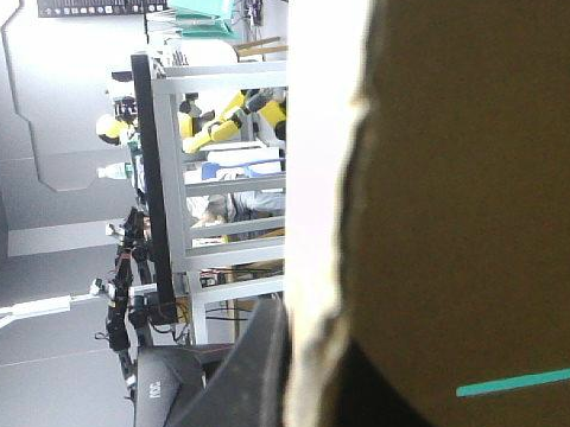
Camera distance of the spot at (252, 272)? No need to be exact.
221 cm.
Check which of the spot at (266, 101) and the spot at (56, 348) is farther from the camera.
The spot at (56, 348).
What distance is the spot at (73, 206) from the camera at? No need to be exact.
543 cm.
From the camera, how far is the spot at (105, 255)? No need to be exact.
532 cm.
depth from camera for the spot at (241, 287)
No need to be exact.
197 cm.
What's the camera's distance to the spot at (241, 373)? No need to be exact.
9 cm.
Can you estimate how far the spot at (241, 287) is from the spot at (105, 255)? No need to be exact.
365 cm.
